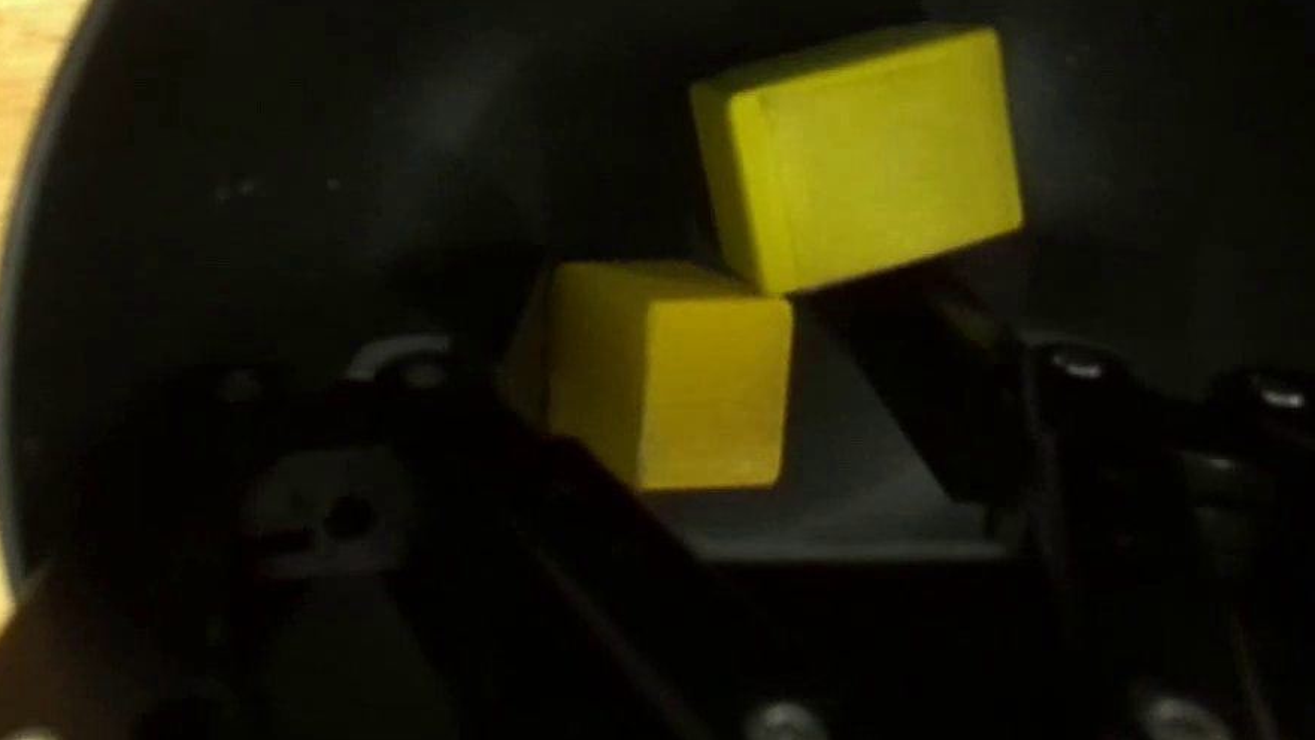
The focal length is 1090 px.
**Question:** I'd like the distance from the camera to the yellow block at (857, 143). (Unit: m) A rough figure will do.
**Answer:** 0.14 metres.

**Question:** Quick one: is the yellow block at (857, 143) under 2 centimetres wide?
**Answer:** Nope.

